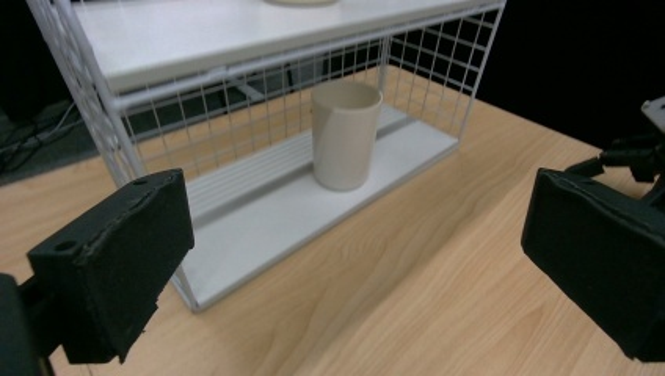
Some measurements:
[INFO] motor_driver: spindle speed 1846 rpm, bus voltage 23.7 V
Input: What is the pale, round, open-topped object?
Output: It is a plain off-white cup.
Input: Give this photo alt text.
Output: A robot gripper's dark jaws frame a white wire-sided shelf on a wooden surface.
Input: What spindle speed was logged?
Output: 1846 rpm
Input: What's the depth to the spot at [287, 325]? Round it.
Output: The spot at [287, 325] sits about 28 cm away.
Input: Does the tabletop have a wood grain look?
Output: Yes, it does.
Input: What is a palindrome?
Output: A palindrome is a word or phrase that reads the same forwards and backwards.
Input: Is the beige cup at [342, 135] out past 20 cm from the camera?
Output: yes
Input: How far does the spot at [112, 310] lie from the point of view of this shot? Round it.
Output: Maybe 6 cm.
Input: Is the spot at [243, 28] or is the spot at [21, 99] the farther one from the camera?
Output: The spot at [21, 99] is the more distant one.
